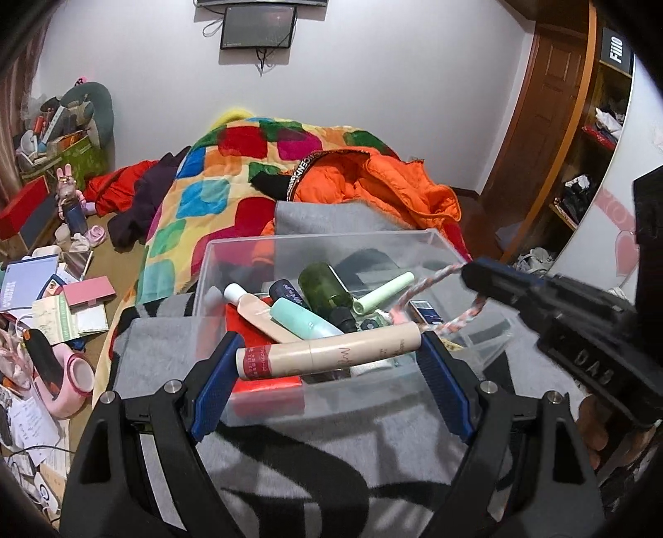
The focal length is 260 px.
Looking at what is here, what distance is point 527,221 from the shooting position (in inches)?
43.33

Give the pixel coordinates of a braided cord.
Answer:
(429,282)

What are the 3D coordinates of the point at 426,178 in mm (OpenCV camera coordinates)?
(254, -240, 621)

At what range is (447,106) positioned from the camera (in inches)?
60.17

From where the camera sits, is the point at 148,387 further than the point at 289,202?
No

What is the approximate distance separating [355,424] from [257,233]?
14.71 inches

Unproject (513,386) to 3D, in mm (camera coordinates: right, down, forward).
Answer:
(203, 133, 208)

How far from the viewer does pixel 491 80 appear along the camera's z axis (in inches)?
53.24

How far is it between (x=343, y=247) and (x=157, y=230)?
465mm

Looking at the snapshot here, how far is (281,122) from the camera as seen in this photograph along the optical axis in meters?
0.76

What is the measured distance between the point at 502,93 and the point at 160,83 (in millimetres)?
2588

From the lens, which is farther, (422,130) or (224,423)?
(422,130)

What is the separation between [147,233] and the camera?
0.61 meters

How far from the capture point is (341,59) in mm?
1181

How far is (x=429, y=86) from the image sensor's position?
139.1cm

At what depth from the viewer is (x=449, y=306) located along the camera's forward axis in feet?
0.89

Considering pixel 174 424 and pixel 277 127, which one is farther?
pixel 277 127

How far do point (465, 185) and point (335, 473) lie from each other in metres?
2.61
